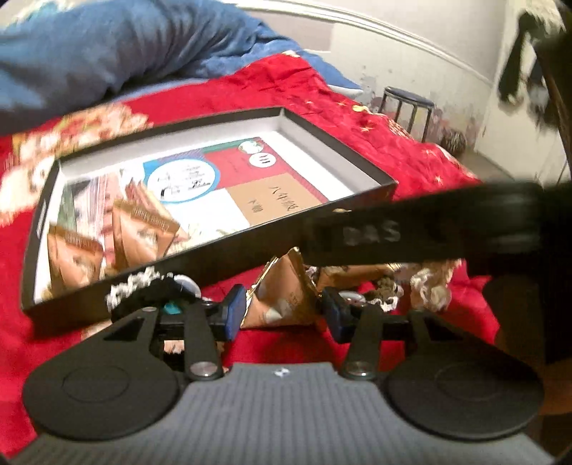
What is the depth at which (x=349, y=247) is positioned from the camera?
0.09 metres

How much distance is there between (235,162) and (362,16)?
1.43 metres

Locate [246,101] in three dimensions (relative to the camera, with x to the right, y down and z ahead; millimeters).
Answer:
(-73, -246, 479)

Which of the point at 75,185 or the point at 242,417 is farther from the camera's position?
the point at 75,185

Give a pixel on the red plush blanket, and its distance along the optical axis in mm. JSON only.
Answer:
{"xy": [411, 157], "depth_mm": 367}

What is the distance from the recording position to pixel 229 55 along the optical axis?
0.69m

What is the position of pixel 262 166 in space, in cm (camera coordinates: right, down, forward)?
(-2.3, -6.9, 29.6)

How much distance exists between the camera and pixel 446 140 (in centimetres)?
192.3

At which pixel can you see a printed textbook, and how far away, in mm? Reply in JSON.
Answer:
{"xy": [229, 179], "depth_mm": 271}

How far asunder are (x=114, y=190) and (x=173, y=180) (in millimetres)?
67

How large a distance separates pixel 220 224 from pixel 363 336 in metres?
0.17

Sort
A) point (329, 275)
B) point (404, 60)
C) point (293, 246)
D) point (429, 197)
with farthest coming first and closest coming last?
point (404, 60) → point (293, 246) → point (329, 275) → point (429, 197)

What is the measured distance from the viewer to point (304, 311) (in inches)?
5.46

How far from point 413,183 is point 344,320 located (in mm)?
281

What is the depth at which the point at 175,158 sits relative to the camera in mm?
289

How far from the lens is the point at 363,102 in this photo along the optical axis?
1.47 metres

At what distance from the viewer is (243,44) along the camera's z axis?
706mm

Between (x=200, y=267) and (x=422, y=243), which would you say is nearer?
(x=422, y=243)

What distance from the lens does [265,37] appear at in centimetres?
72.9
